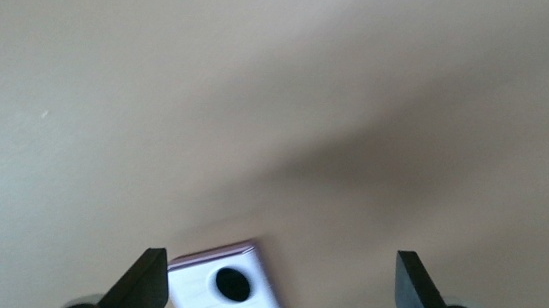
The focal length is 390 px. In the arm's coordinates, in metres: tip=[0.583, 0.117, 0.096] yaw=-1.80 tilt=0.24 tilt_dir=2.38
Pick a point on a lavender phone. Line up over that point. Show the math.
Lavender phone: at (231, 295)
Where the gripper would land: (310, 158)
Gap right in the picture ≈ -0.058 m
Gap up in the picture ≈ -0.104 m
Picture right, in the arm's axes = (cos(yaw), sin(yaw)) = (cos(-1.80), sin(-1.80)) = (-0.227, -0.974)
Picture up, in the arm's axes = (-sin(yaw), cos(yaw)) = (0.974, -0.227)
Move = gap right × picture right + gap up × picture up = -0.058 × (-0.227, -0.974) + (-0.104) × (0.974, -0.227) = (-0.088, 0.080) m
Target = tip + move = (0.583, 0.117) + (-0.088, 0.080) = (0.495, 0.197) m
Distance to move = √((-0.088)² + 0.080²) = 0.119 m
Already lined up (within 0.02 m)? 0.119 ≥ 0.02, so no
